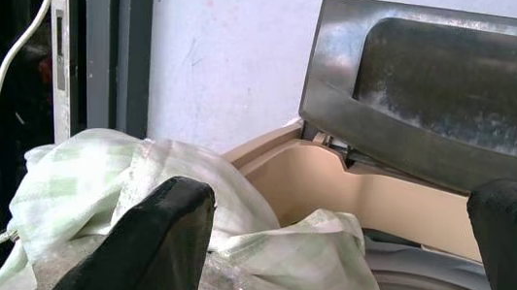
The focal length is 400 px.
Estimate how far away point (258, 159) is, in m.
0.377
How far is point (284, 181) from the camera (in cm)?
41.5
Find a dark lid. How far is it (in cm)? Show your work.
Pixel: (461, 99)
Endpoints: (457, 190), (481, 14)
Size in pixels = sqrt((481 - 457)**2 + (190 - 14)**2) = 178 px
True size ~ 17.4 cm
Depth = focal length * true size / size in pixels = 400 * 17.4 / 178 = 39.1 cm
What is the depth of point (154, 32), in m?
0.702
